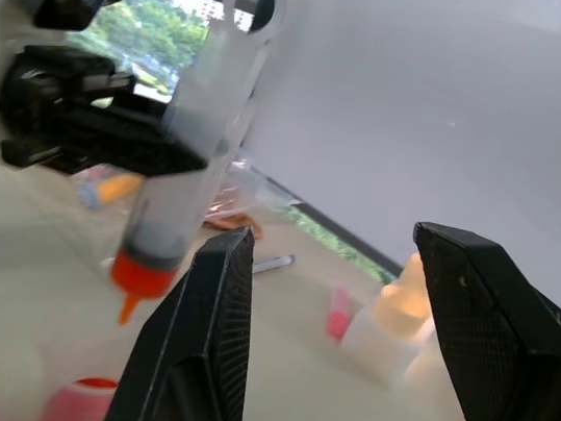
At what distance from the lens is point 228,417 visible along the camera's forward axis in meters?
0.066

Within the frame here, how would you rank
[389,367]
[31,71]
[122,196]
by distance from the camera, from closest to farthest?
1. [31,71]
2. [389,367]
3. [122,196]

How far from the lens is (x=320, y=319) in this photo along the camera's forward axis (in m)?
0.495

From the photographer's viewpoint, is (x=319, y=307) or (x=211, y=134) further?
(x=319, y=307)

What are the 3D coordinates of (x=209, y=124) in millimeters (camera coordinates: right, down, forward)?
(-37, -45, 218)

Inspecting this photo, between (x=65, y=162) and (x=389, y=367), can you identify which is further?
(x=389, y=367)

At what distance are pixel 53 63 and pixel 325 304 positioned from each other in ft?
1.363

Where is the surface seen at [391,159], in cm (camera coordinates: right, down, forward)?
(20.3, -9.1, 75.1)

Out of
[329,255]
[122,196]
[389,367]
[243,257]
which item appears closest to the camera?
[243,257]

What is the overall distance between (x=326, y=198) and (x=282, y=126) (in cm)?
18.1

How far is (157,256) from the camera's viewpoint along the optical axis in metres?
0.244

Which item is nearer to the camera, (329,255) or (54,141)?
(54,141)

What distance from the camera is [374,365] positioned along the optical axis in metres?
0.434

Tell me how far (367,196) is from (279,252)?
0.242m

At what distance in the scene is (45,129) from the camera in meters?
0.202

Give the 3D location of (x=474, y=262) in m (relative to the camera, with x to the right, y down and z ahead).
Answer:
(0.034, 0.009, 0.072)

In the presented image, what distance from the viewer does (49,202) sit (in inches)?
21.35

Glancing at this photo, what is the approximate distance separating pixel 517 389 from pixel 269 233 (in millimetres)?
645

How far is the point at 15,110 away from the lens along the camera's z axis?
0.199 metres

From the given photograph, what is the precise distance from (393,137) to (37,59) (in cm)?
63.3

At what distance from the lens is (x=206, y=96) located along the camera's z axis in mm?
214

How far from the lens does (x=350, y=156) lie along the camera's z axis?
0.800 metres

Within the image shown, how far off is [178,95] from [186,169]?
3.9 centimetres
